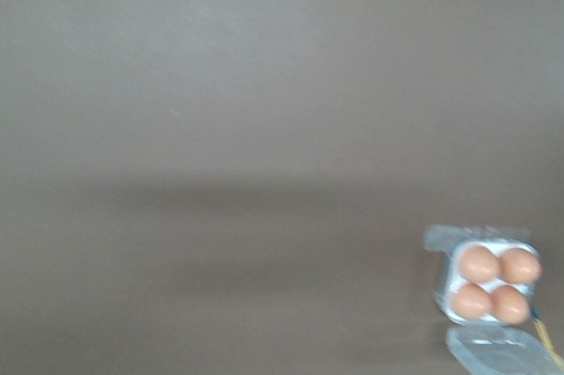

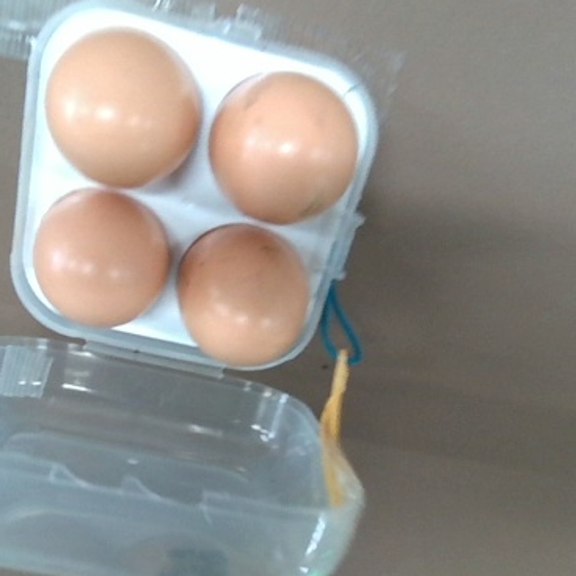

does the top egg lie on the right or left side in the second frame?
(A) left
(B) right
(A) left

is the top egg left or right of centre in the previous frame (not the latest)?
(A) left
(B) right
(B) right

